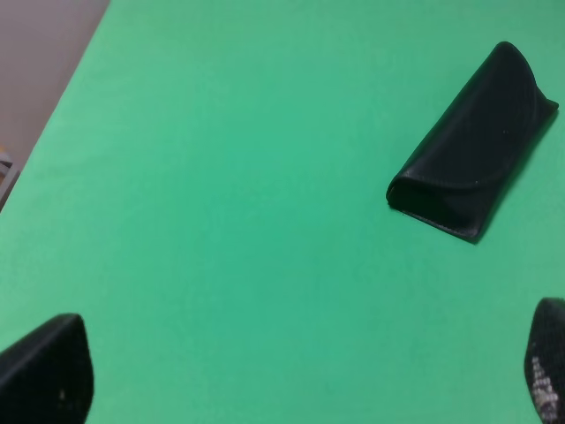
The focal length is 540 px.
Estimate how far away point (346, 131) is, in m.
0.471
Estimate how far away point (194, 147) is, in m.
0.465
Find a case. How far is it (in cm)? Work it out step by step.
Pixel: (473, 147)
Opposite edges: (426, 223), (534, 79)
Size in the image = sqrt((534 - 426)**2 + (223 - 79)**2) = 180 px
Real size ~ 14.9 cm
Distance from the camera = focal length * real size / size in the image = 540 * 14.9 / 180 = 44.7 cm
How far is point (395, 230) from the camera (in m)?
0.413
